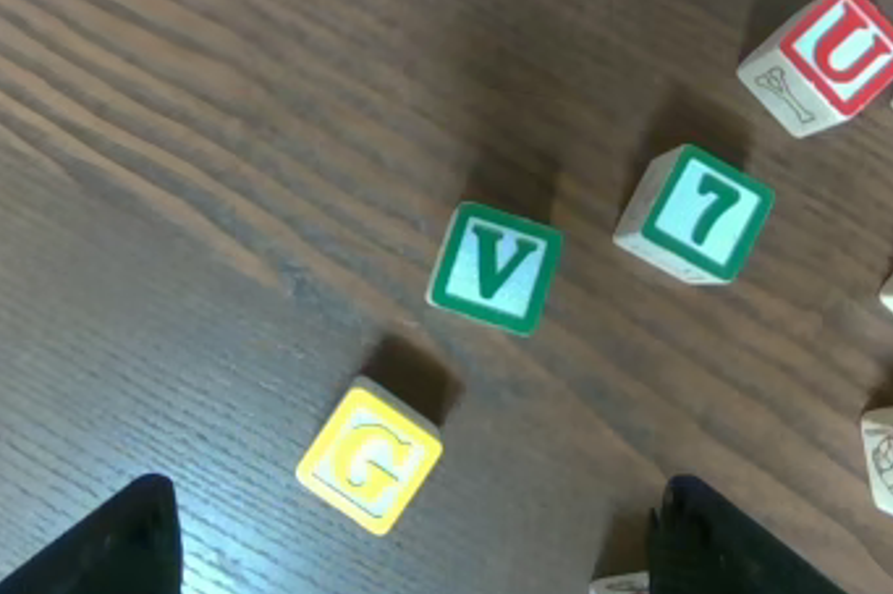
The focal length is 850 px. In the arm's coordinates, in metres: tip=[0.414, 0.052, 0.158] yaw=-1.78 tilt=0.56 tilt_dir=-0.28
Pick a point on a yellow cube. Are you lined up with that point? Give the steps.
Yellow cube: at (378, 448)
Going straight down, the gripper lands at: (381, 401)
Error right in the picture ≈ 0.000 m
Error up in the picture ≈ -0.012 m
Picture right, in the arm's axes = (cos(yaw), sin(yaw)) = (cos(-1.78), sin(-1.78)) = (-0.208, -0.978)
Picture up, in the arm's axes = (-sin(yaw), cos(yaw)) = (0.978, -0.208)
Move = error right × picture right + error up × picture up = 0.000 × (-0.208, -0.978) + (-0.012) × (0.978, -0.208) = (-0.012, 0.002) m
New position = tip + move = (0.414, 0.052) + (-0.012, 0.002) = (0.402, 0.054) m
Length of the move = √((-0.012)² + 0.002²) = 0.012 m
Lined up (within 0.02 m)? 0.012 < 0.02, so yes
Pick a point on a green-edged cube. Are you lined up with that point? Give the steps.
Green-edged cube: at (498, 252)
Going straight down, the gripper lands at: (381, 401)
Error right in the picture ≈ 0.031 m
Error up in the picture ≈ 0.040 m
Picture right, in the arm's axes = (cos(yaw), sin(yaw)) = (cos(-1.78), sin(-1.78)) = (-0.208, -0.978)
Picture up, in the arm's axes = (-sin(yaw), cos(yaw)) = (0.978, -0.208)
Move = error right × picture right + error up × picture up = 0.031 × (-0.208, -0.978) + 0.040 × (0.978, -0.208) = (0.033, -0.039) m
New position = tip + move = (0.414, 0.052) + (0.033, -0.039) = (0.447, 0.013) m
Length of the move = √(0.033² + (-0.039)²) = 0.051 m
Lined up (within 0.02 m)? 0.051 ≥ 0.02, so no
